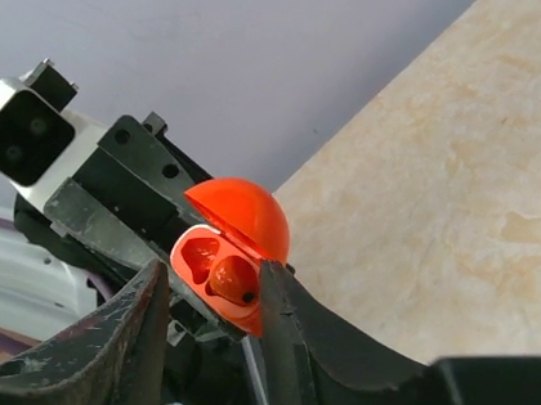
The point at (388, 125) and the point at (493, 104): which is further from the camera? Tell me briefly.
Answer:
The point at (388, 125), by depth.
Depth to the point at (496, 216), please. [m] Tell me briefly.
Answer:
Around 0.456 m.
depth from camera for the point at (415, 255)
[m] Tell me briefly.
Answer:
Maybe 0.492 m.
How far back from the lens is the point at (437, 224) (m)? Tell me briefly.
Answer:
0.497 m.
